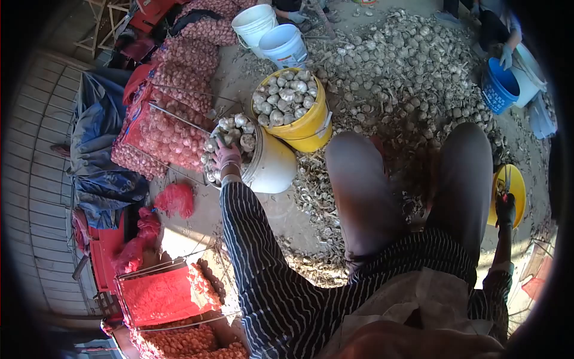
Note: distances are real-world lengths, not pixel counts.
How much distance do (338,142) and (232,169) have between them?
1.003 feet

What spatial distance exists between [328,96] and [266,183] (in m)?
0.587

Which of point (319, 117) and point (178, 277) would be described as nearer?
point (319, 117)

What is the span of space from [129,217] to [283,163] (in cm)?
239.8

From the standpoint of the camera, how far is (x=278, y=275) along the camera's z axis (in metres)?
0.278

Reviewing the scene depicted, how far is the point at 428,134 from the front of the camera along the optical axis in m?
0.615

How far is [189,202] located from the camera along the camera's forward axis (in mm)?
1257

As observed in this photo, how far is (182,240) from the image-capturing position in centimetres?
129.7

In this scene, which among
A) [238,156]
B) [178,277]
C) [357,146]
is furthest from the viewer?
[178,277]

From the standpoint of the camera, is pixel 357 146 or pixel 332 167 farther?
pixel 332 167

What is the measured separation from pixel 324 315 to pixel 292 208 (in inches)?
28.05

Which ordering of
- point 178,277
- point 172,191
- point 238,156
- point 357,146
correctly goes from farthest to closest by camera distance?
point 172,191 → point 178,277 → point 238,156 → point 357,146

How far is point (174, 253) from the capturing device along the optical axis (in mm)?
1335

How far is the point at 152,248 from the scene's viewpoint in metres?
1.423

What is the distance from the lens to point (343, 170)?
389mm

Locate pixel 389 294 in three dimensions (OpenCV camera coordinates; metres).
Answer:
(0.165, 0.181, 0.206)

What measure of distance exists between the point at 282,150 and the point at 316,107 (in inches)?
10.39

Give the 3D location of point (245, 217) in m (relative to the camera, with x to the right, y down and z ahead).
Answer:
(-0.082, 0.085, 0.379)

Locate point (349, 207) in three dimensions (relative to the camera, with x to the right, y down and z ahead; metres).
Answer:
(0.154, 0.069, 0.406)

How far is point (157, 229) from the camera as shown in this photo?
1.465 metres

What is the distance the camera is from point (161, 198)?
1.356m

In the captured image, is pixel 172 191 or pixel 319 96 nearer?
pixel 319 96

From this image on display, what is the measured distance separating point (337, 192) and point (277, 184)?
468mm
